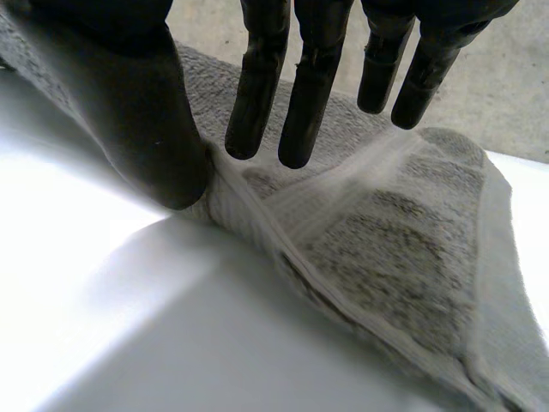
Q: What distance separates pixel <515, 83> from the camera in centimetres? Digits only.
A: 52.7
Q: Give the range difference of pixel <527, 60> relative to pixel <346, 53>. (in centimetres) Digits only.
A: -10.1
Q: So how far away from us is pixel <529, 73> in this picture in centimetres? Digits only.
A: 51.7
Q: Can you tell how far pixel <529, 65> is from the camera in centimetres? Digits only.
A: 51.4
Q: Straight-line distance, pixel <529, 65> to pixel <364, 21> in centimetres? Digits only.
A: 26.9
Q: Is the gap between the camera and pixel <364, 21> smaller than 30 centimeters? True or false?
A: False.
